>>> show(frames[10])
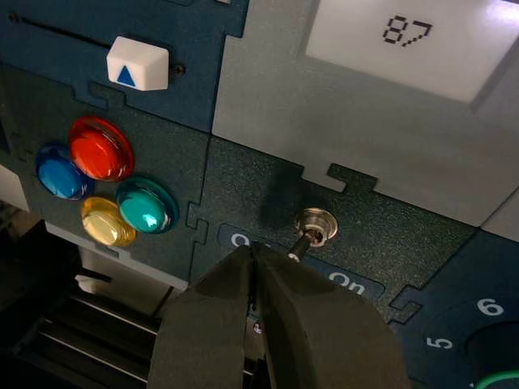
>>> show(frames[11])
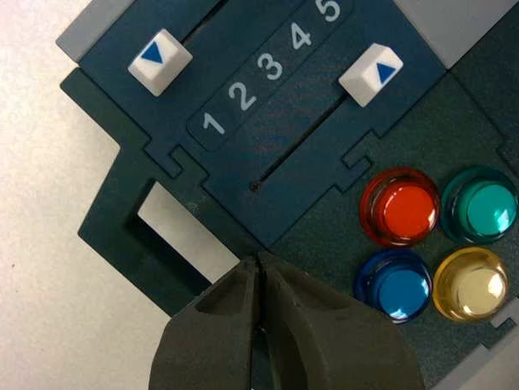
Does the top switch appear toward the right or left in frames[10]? Left.
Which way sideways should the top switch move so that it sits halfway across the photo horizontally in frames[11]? Right.
